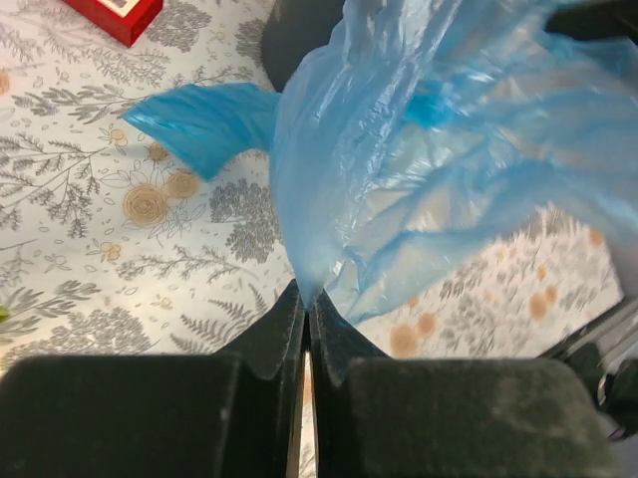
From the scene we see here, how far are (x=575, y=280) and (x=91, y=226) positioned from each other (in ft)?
2.308

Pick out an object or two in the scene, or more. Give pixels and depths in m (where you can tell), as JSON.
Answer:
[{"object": "film", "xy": [419, 149]}, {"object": "red tile", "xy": [112, 15]}, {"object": "bin", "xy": [300, 30], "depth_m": 0.359}]

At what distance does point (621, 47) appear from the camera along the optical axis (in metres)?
0.238

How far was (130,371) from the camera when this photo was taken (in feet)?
0.107

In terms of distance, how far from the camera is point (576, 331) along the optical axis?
622 mm

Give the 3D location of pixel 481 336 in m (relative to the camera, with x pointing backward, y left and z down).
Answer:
(-0.529, -0.233, 0.127)

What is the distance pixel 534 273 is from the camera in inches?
23.55

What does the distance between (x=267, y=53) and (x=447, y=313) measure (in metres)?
0.384

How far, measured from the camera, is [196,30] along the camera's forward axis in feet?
1.371

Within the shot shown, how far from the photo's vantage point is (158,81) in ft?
1.282

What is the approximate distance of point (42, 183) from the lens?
1.094 feet

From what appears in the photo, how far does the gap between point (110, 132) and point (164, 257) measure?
12.8 cm

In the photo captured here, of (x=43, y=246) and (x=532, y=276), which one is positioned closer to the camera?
(x=43, y=246)

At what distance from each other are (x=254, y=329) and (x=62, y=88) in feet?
1.218

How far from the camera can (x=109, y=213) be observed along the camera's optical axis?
13.89 inches

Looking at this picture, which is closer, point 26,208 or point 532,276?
point 26,208

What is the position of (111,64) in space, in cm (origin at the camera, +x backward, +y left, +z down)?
(-37.3, 19.3, -17.2)

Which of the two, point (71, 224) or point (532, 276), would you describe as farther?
point (532, 276)
